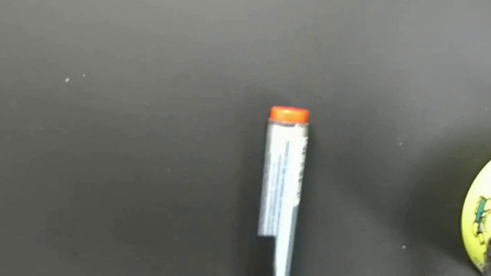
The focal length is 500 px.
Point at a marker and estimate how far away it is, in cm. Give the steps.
Location: (287, 123)
Opposite edges: (259, 207), (297, 211)
Size in the image = √((297 − 259)² + (211 − 207)²) = 38 px
Real size ≈ 1.8 cm
Distance = focal length × real size / size in the image = 500 × 1.8 / 38 = 23.7 cm
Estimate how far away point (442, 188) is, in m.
0.258
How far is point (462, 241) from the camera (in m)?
0.267
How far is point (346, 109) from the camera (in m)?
0.243
